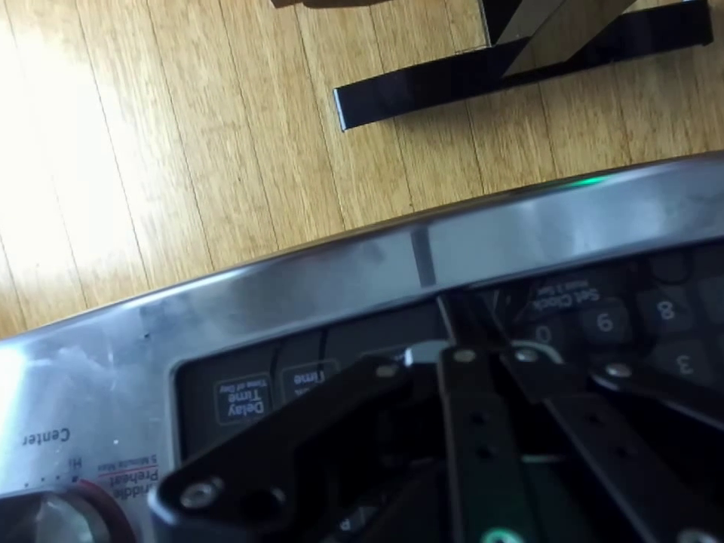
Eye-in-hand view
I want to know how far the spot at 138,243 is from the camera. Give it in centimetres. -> 111.1 centimetres
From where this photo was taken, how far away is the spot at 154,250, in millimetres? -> 1110 millimetres
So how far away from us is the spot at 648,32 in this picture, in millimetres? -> 934 millimetres
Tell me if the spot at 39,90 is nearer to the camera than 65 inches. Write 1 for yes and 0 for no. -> 1
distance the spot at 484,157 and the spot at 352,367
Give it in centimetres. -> 98.3 centimetres
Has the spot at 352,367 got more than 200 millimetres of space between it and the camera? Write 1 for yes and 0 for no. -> 0
